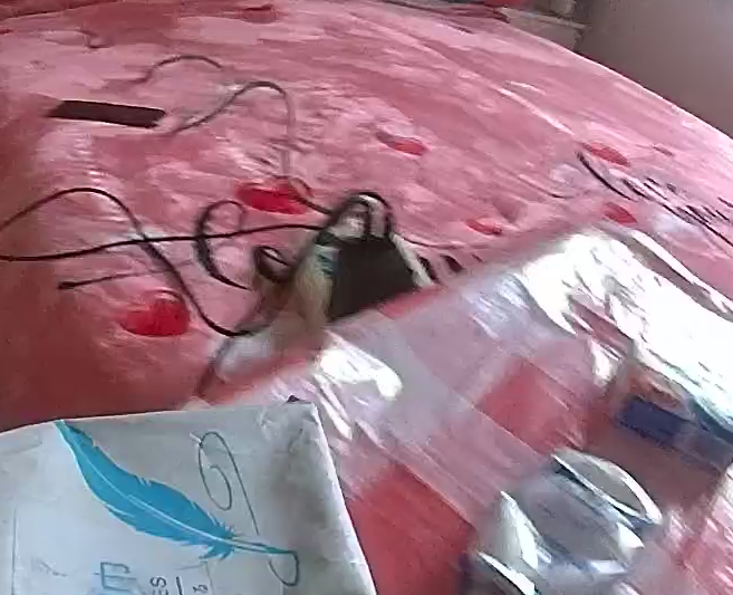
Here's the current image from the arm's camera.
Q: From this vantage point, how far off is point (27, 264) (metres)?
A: 0.512
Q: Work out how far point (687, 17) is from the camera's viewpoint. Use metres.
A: 2.488
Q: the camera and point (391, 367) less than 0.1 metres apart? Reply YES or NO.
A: NO
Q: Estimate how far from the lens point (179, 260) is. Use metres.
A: 0.524
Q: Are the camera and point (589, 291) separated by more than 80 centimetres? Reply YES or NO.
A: NO
